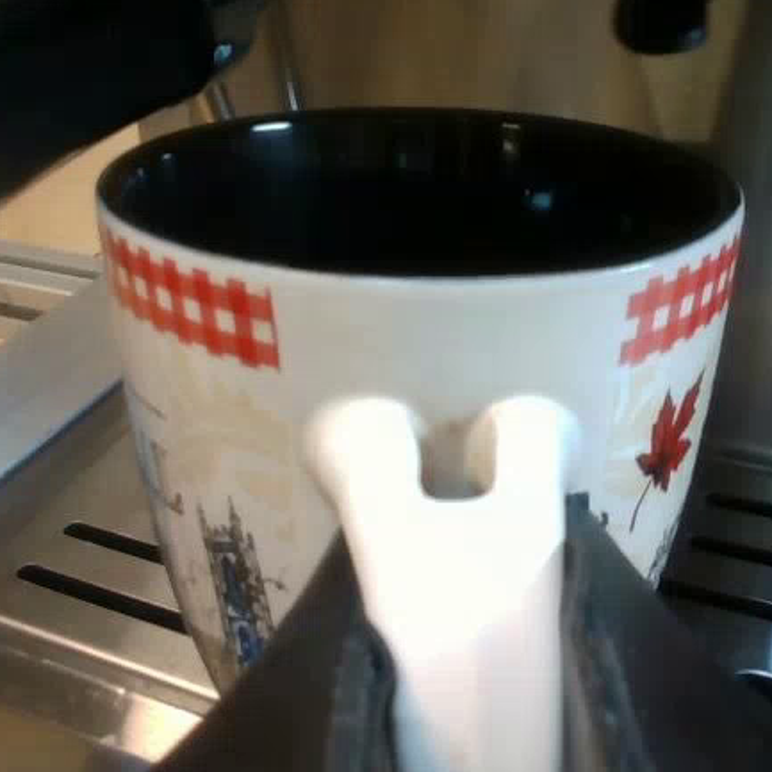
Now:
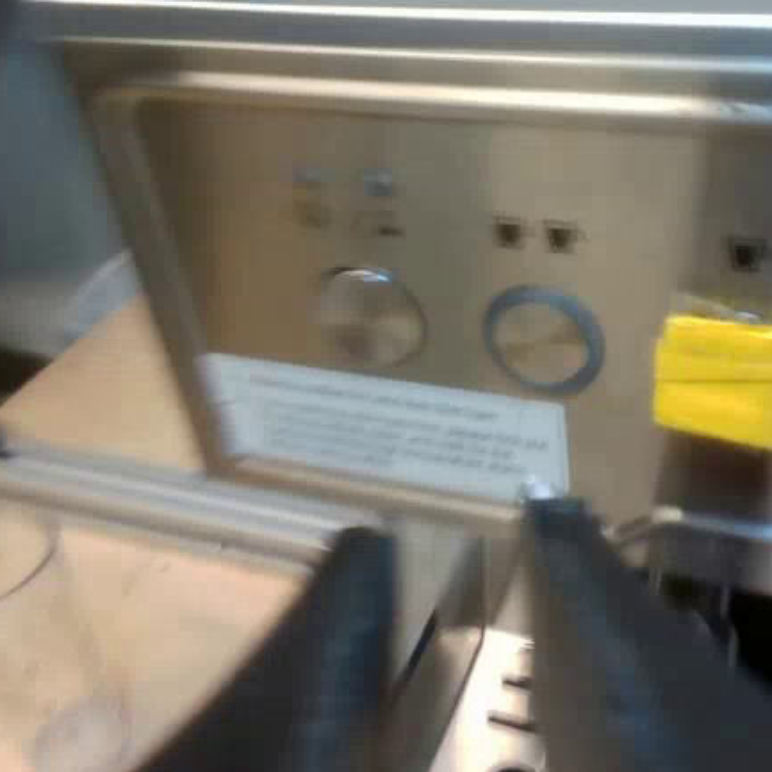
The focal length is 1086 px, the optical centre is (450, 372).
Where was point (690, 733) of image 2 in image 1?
on the gripper
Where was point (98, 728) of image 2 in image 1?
out of view
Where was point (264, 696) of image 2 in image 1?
on the gripper
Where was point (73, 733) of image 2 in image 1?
out of view
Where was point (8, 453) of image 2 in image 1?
out of view
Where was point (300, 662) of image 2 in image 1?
on the gripper
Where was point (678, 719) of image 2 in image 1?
on the gripper
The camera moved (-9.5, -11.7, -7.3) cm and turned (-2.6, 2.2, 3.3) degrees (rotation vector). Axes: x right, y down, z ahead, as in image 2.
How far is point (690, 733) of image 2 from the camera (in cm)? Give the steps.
Same point in image 1: it moves with the camera, so can't triangulate
Depth by eye ~ 9.2 cm
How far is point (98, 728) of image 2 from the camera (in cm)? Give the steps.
Same point in image 1: out of view, so can't triangulate
Depth by eye ~ 44.5 cm
